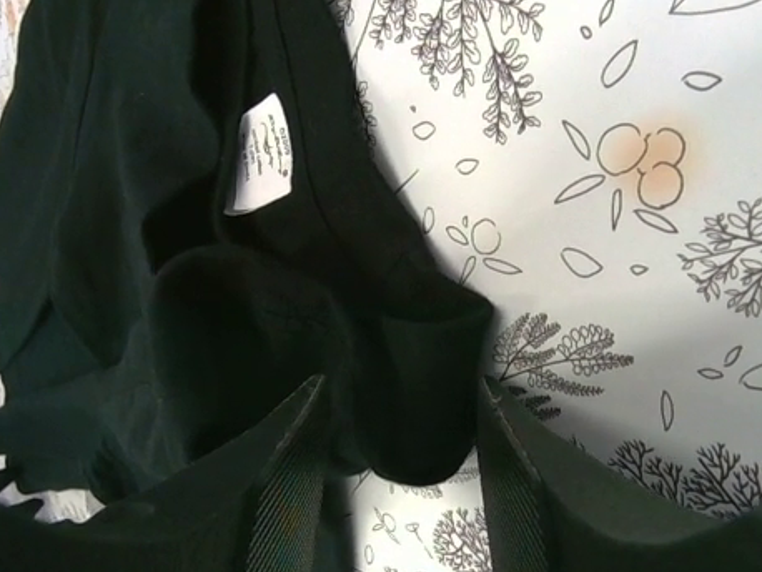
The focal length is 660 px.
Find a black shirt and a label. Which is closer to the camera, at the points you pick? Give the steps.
Black shirt: pixel (425, 391), depth ≈ 14.4 cm
Label: pixel (262, 152), depth ≈ 19.4 cm
Compare the depths: 14.4 < 19.4
Answer: black shirt
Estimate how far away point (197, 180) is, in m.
0.195
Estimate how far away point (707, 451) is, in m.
0.115
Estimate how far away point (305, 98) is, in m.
0.174
